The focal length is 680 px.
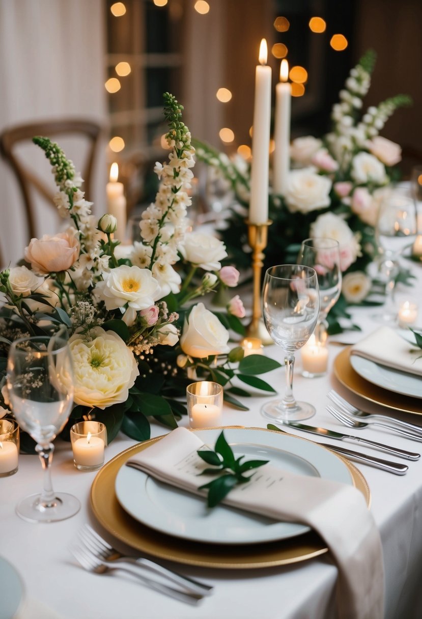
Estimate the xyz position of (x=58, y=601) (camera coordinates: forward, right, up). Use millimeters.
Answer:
(679, -153, -293)

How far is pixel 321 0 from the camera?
4.80 m

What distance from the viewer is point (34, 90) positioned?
3213 millimetres

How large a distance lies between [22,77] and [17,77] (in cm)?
4

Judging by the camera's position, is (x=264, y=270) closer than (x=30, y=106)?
Yes

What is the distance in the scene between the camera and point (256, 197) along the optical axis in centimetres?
131

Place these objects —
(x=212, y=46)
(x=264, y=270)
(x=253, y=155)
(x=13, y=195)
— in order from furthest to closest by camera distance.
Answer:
(x=212, y=46)
(x=13, y=195)
(x=264, y=270)
(x=253, y=155)

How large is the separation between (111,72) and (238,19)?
3.81 feet

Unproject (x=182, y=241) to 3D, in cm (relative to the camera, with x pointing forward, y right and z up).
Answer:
(108, -5, 11)

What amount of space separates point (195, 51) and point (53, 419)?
3846 millimetres

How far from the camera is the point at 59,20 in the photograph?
10.7ft

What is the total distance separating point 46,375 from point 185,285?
453mm

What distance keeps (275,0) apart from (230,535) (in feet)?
15.2

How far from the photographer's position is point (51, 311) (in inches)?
42.6

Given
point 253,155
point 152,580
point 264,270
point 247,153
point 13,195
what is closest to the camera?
point 152,580

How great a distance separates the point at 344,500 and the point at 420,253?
3.50 feet

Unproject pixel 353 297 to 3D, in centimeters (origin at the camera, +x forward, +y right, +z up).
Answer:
(160, 34, 3)

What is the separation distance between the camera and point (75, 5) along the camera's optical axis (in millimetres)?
3287

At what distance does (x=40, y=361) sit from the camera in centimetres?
75

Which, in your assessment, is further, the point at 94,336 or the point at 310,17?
the point at 310,17

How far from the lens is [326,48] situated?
194 inches

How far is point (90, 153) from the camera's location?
8.96 feet

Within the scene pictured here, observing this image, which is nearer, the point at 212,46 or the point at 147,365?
the point at 147,365
